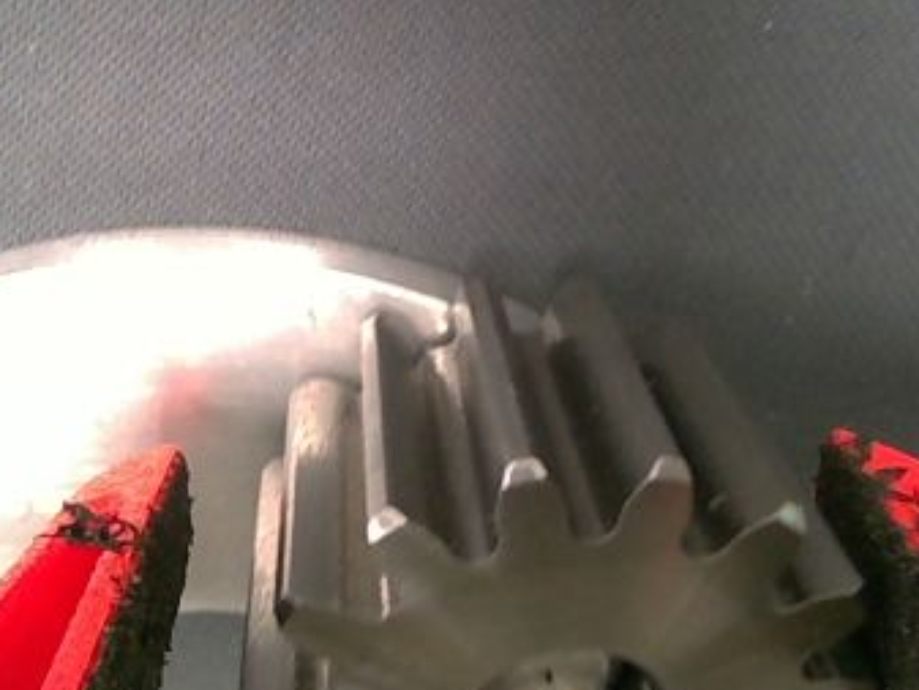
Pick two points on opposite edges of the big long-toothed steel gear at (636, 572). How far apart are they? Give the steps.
Real size ≈ 4.5 cm
Opposite edges: (254, 572), (852, 572)
Size in the image = 852 - 254 = 598 px
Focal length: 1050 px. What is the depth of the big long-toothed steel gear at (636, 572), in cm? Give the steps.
Depth = focal length * real size / size in the image = 1050 * 4.5 / 598 = 7.9 cm
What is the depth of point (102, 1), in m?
0.096
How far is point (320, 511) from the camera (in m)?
0.077
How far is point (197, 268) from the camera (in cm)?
10.2
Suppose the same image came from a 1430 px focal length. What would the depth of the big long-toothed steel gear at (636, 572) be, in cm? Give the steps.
Depth = focal length * real size / size in the image = 1430 * 4.5 / 598 = 10.8 cm
